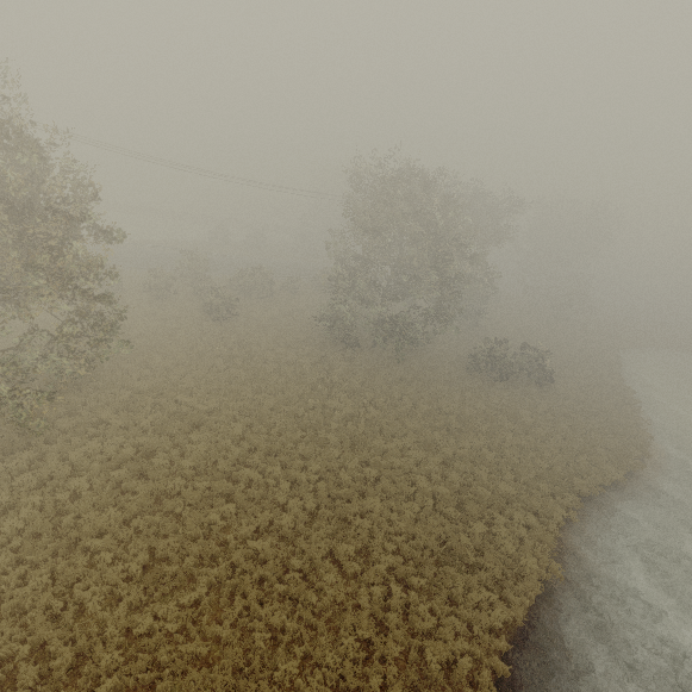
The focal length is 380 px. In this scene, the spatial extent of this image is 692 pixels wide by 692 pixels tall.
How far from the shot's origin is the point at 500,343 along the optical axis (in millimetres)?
31632

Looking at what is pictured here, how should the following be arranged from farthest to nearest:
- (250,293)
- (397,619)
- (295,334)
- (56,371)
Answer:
(250,293)
(295,334)
(56,371)
(397,619)

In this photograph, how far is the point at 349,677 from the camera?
1063 centimetres

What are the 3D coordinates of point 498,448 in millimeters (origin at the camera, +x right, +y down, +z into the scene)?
(8707, 5867, 22179)

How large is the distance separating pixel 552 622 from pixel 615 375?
32184mm

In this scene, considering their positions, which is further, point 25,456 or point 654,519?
point 654,519

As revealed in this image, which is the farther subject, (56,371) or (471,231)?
(471,231)

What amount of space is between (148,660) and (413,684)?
7347mm

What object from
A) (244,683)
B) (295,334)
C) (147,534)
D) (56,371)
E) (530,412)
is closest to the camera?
(244,683)

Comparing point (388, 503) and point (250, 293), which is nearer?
point (388, 503)

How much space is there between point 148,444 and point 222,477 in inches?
141

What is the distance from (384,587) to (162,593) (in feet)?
23.5

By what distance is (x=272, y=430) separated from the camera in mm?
19310

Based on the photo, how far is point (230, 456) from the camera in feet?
56.2

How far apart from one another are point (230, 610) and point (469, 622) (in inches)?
312

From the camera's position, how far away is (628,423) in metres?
29.1

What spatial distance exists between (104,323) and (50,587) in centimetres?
992

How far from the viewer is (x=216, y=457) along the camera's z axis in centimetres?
1713

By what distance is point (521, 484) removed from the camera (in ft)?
65.2

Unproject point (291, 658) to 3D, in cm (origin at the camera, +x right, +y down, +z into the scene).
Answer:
(-157, 882, 1084)

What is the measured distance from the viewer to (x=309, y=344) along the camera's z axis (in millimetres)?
30366
